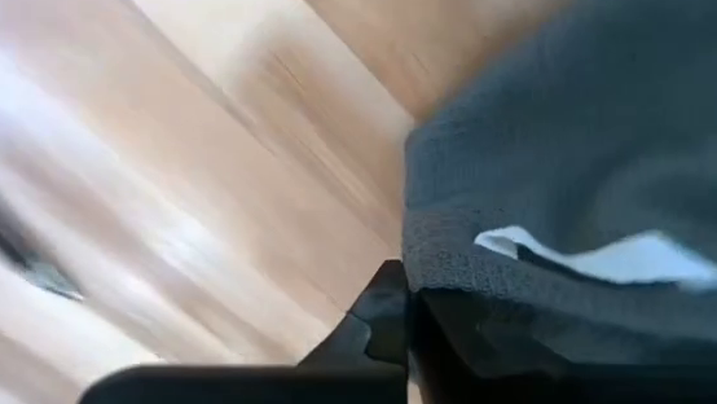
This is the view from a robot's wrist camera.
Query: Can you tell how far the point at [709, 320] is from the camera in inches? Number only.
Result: 5.6
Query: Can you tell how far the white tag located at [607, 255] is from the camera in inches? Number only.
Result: 5.5
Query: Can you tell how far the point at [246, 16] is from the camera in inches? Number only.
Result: 5.1
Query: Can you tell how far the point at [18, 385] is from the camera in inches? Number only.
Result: 9.0
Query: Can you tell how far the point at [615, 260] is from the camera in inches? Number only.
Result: 5.5
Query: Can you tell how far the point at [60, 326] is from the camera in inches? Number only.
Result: 8.0
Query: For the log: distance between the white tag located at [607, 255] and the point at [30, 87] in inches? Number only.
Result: 8.2
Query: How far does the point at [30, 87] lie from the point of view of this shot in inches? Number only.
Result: 5.9
